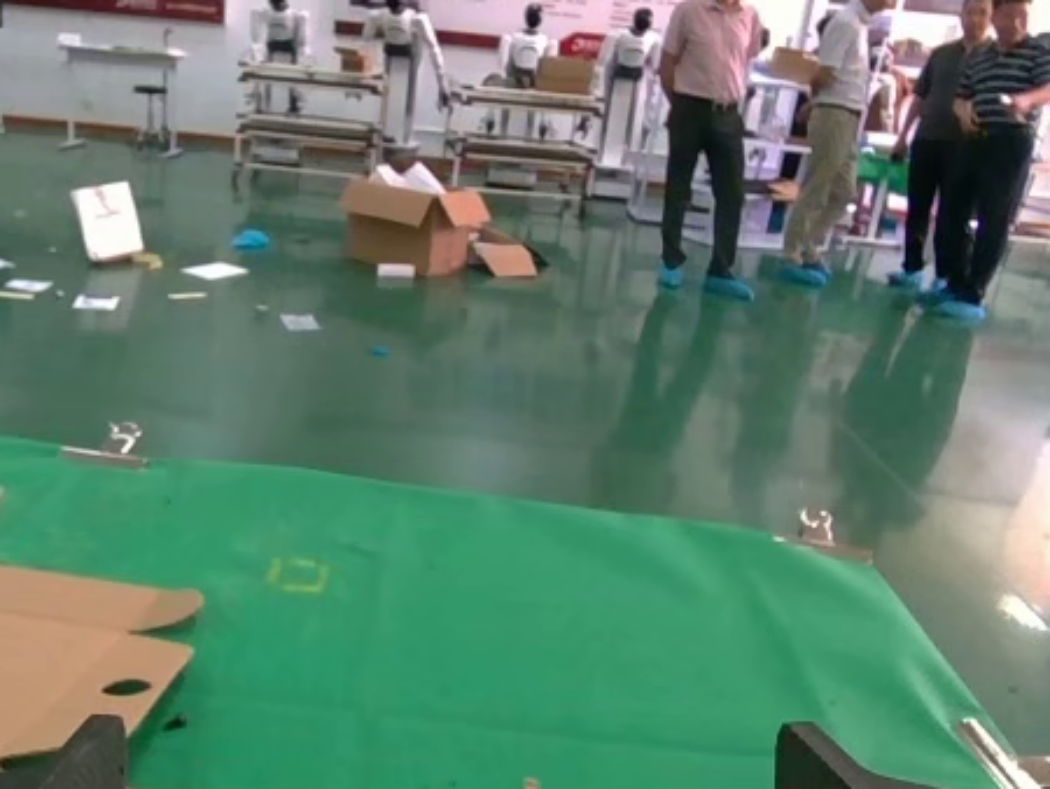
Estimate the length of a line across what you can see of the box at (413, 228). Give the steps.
Real size ≈ 58.3 cm
Endpoints: (348, 221), (468, 235)
Apparent size = sqrt((468 - 348)^2 + (235 - 221)^2) = 121 px
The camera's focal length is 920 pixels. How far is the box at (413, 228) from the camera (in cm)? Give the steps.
Depth = focal length * real size / apparent size = 920 * 58.3 / 121 = 443.3 cm
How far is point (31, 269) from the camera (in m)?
3.944
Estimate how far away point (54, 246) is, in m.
4.281
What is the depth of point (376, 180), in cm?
426.4
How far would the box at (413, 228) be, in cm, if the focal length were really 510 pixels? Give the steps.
Depth = focal length * real size / apparent size = 510 * 58.3 / 121 = 245.7 cm
